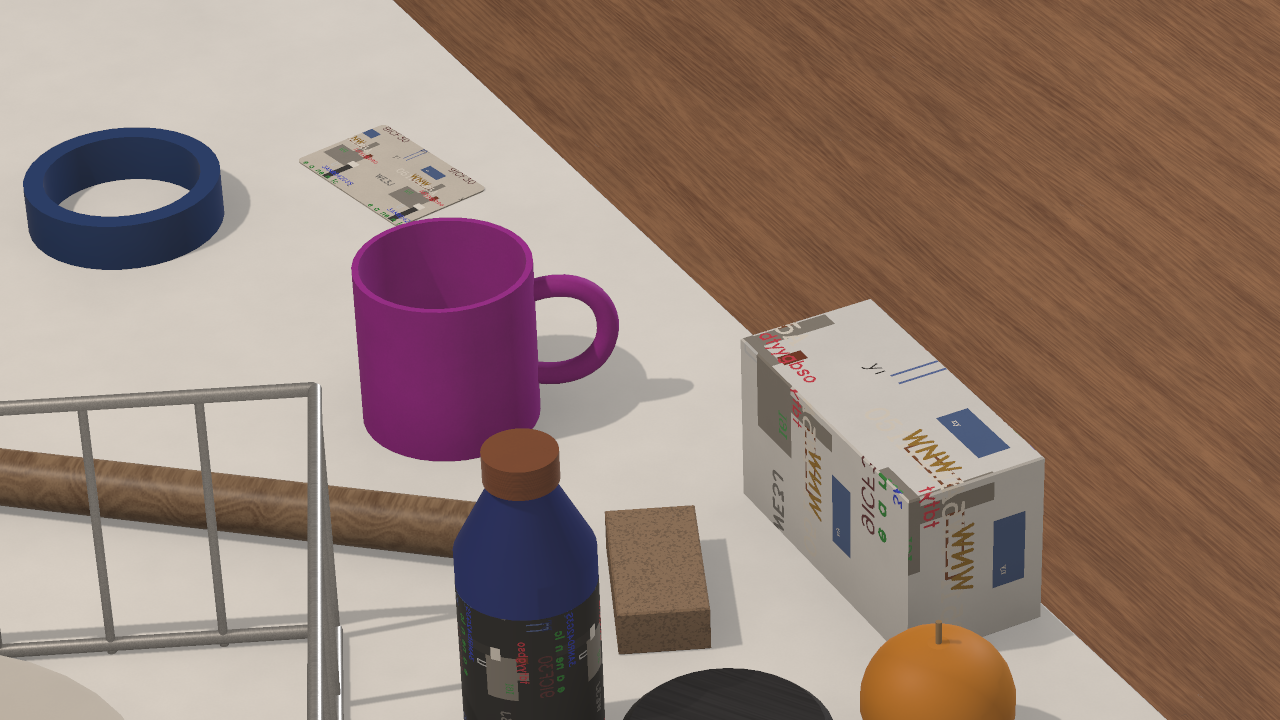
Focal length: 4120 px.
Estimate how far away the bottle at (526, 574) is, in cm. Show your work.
Actual size: about 5.5 cm
Opposite edges: (455, 578), (598, 572)
Size in pixels = sqrt((598 - 455)^2 + (578 - 572)^2) = 143 px
Depth = focal length * actual size / size in pixels = 4120 * 5.5 / 143 = 158.5 cm
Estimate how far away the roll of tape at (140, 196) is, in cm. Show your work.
Actual size: about 9.3 cm
Opposite edges: (26, 208), (221, 188)
Size in pixels = sqrt((221 - 26)^2 + (208 - 188)^2) = 196 px
Depth = focal length * actual size / size in pixels = 4120 * 9.3 / 196 = 195.5 cm
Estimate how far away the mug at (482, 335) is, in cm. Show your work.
Actual size: about 11.6 cm
Opposite edges: (357, 346), (618, 325)
Size in pixels = sqrt((618 - 357)^2 + (346 - 325)^2) = 262 px
Depth = focal length * actual size / size in pixels = 4120 * 11.6 / 262 = 182.4 cm
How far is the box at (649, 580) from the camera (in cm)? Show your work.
Actual size: about 3.9 cm
Opposite edges: (611, 585), (704, 574)
Size in pixels = sqrt((704 - 611)^2 + (585 - 574)^2) = 94 px
Depth = focal length * actual size / size in pixels = 4120 * 3.9 / 94 = 170.9 cm
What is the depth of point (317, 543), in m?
1.55
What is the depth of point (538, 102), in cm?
348.2
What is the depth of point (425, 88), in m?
2.11
